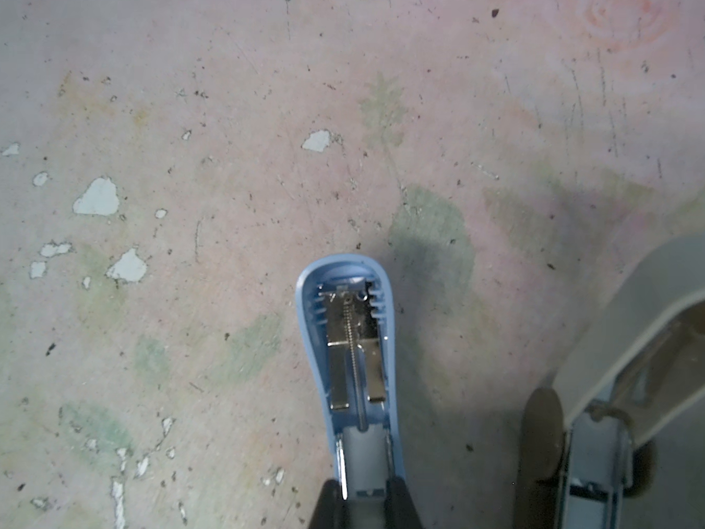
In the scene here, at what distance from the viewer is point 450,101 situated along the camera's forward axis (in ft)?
0.515

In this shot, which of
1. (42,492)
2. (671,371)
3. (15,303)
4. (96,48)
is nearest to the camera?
(671,371)

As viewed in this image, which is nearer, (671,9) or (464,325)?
(464,325)

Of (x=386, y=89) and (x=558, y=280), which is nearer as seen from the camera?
(x=558, y=280)

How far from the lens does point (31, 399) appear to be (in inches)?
5.54

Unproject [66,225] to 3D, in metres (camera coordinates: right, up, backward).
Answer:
(-0.126, 0.015, -0.160)

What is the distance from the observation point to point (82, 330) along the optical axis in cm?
14.6

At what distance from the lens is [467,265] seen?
137mm

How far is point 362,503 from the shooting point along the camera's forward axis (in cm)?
8.2

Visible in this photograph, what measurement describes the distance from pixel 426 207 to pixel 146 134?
0.430ft

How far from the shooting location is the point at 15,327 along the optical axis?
0.150 metres

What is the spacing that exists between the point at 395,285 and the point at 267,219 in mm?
59

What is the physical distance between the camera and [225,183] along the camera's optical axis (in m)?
0.157

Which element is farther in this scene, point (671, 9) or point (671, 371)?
point (671, 9)

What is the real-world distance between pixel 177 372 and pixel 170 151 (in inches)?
3.61

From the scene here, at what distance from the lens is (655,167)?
140mm

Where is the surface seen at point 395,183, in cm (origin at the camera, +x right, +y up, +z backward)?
(1.8, 3.1, -14.9)

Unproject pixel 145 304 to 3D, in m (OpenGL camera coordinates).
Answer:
(-0.085, -0.016, -0.146)

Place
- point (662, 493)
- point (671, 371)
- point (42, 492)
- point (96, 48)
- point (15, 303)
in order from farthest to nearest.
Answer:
1. point (96, 48)
2. point (15, 303)
3. point (42, 492)
4. point (662, 493)
5. point (671, 371)

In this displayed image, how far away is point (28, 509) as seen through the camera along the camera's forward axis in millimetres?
129

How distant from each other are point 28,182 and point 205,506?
15.7cm

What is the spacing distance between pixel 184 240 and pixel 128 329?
0.133ft

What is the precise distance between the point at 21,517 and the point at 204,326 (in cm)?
9.4
